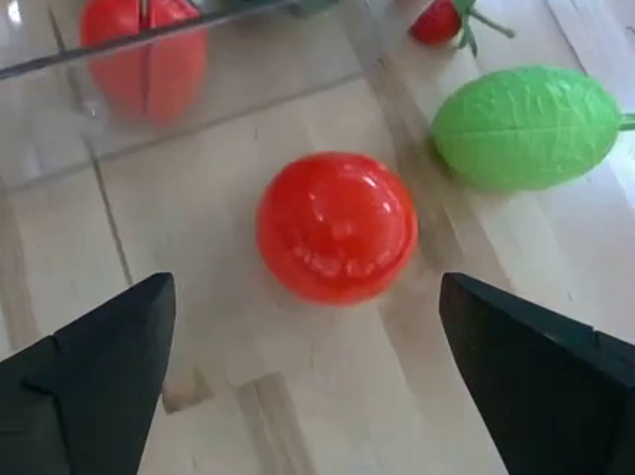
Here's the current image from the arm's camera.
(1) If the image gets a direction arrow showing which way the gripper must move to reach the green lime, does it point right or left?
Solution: Right.
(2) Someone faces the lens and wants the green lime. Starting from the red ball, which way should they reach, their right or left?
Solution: Left.
